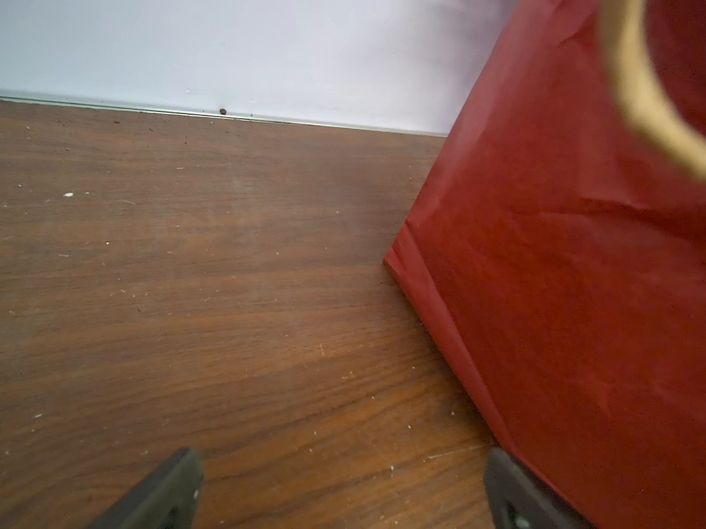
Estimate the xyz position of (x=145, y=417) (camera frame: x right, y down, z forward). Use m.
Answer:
(-0.119, 0.081, 0.159)

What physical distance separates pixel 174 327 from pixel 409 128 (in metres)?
0.475

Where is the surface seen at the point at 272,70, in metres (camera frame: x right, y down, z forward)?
(-0.104, -0.231, 0.386)

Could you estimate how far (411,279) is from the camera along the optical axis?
249 millimetres

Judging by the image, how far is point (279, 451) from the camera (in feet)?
0.552

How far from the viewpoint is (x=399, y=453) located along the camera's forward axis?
0.613 feet

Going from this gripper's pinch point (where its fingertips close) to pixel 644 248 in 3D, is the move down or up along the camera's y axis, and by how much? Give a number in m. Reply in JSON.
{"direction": "up", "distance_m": 0.061}

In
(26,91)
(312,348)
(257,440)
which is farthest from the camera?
(26,91)

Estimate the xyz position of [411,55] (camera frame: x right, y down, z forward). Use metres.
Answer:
(0.082, -0.281, 0.448)

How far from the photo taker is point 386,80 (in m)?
0.458

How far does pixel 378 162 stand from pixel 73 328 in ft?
1.149

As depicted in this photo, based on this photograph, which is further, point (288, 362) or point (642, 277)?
point (288, 362)

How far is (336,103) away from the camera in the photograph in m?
0.451

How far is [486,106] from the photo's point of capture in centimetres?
17.0

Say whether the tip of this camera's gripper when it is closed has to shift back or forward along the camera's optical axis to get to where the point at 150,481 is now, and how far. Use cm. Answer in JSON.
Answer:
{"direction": "back", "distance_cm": 2.3}

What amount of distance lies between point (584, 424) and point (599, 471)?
21 millimetres

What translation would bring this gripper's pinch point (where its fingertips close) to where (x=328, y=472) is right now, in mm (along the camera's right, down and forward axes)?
(-10, 60, 77)

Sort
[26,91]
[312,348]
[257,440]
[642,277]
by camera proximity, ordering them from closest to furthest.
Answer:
[642,277] < [257,440] < [312,348] < [26,91]

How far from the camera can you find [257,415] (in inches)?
6.94

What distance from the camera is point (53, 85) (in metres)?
0.306

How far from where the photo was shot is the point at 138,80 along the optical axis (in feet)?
1.099

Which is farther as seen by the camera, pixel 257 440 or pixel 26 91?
pixel 26 91

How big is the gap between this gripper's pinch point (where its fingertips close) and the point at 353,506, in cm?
10.1

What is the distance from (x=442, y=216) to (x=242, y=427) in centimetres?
18.1

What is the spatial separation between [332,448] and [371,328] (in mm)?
89

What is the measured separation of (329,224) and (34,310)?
0.743 feet
